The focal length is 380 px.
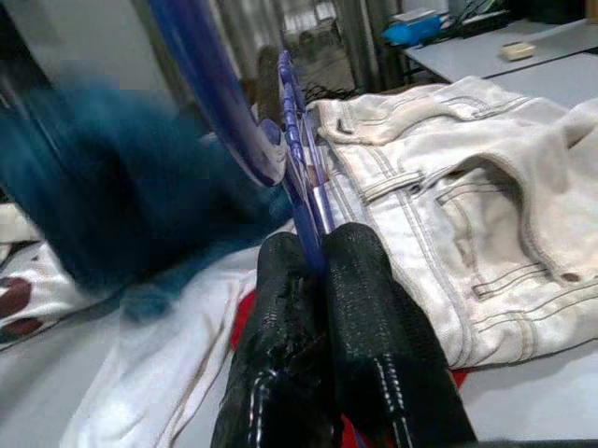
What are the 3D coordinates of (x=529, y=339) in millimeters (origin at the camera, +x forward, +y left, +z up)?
(196, -120, -62)

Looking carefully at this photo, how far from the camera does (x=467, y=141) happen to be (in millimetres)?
302

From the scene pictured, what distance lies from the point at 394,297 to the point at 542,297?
0.188 meters

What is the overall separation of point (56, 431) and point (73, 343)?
0.088 m

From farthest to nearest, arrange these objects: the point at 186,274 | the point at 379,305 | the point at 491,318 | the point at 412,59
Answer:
1. the point at 412,59
2. the point at 186,274
3. the point at 491,318
4. the point at 379,305

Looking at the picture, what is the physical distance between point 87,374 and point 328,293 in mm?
267

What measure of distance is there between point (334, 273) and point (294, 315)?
0.014 m

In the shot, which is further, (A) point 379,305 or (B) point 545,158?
(B) point 545,158

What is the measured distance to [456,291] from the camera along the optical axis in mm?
215

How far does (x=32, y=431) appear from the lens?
0.773 feet

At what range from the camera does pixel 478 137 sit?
30.3 cm

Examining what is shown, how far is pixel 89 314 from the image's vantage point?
1.103ft

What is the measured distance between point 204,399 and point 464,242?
18.6 cm

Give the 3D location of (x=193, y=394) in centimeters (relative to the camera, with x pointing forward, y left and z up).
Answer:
(22.3, 6.1, -10.3)

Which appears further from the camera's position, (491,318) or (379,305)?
(491,318)

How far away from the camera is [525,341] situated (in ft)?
0.643

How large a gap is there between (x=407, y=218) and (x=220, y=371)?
153mm

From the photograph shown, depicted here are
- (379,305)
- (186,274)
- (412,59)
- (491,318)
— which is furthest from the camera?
(412,59)

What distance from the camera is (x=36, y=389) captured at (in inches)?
10.58

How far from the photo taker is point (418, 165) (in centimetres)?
28.2

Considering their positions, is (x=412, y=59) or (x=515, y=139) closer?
(x=515, y=139)

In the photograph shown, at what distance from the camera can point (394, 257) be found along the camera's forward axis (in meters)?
0.218

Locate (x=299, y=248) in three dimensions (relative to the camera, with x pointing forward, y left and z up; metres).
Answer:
(0.083, 0.000, -0.006)
